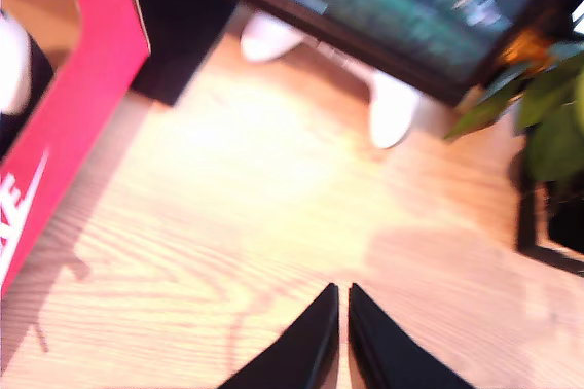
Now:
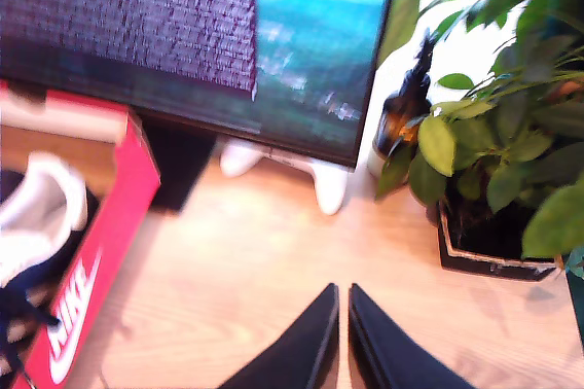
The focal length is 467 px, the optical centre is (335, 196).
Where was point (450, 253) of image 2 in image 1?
[539, 242]
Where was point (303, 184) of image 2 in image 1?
[353, 95]
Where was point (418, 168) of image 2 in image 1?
[555, 128]
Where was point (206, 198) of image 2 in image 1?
[215, 87]
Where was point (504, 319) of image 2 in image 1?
[577, 334]
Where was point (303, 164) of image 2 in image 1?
[362, 71]
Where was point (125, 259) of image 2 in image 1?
[89, 158]
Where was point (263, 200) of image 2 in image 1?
[294, 107]
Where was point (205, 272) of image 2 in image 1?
[200, 198]
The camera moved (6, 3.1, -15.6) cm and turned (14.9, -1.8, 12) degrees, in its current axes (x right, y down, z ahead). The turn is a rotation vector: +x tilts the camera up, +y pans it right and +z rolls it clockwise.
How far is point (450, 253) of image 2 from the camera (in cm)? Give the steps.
In image 1: (539, 242)
Lens distortion: small
Corrected for the turn = (539, 242) rotated by (-14.9, 1.8, -12) degrees = (586, 322)
Disparity in x = 586 - 450 = 136 px
Pixels from centre = 586 - 335 = 251 px
Depth = (focal length * move right - pixels from centre * move ahead) / disparity = (467 * 6 - 251 * (-15.6)) / 136 = (2802 - (-3915.6)) / 136 = 6717.6 / 136 = 49.4 cm
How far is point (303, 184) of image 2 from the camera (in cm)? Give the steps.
In image 1: (353, 95)
Lens distortion: small
Corrected for the turn = (353, 95) rotated by (-14.9, 1.8, -12) degrees = (359, 214)
Disparity in x = 359 - 303 = 56 px
Pixels from centre = 359 - 335 = 24 px
Depth = (focal length * move right - pixels from centre * move ahead) / disparity = (467 * 6 - 24 * (-15.6)) / 56 = (2802 - (-374.4)) / 56 = 3176.4 / 56 = 56.7 cm
